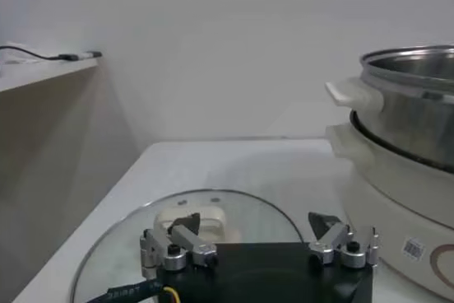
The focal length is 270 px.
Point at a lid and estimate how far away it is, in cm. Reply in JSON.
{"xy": [241, 218], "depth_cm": 40.0}
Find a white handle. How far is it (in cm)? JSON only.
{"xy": [352, 94], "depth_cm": 28.1}
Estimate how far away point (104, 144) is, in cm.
68.6
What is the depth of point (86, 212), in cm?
77.6
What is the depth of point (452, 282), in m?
0.255
